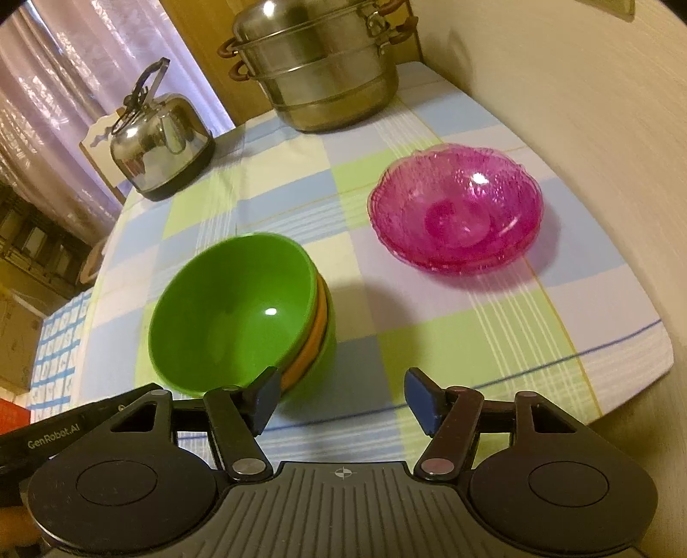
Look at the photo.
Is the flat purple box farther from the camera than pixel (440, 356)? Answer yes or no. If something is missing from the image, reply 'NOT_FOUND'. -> NOT_FOUND
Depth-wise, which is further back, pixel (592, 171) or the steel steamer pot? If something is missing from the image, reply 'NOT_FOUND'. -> The steel steamer pot.
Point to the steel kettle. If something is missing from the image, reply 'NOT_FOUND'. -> (160, 137)
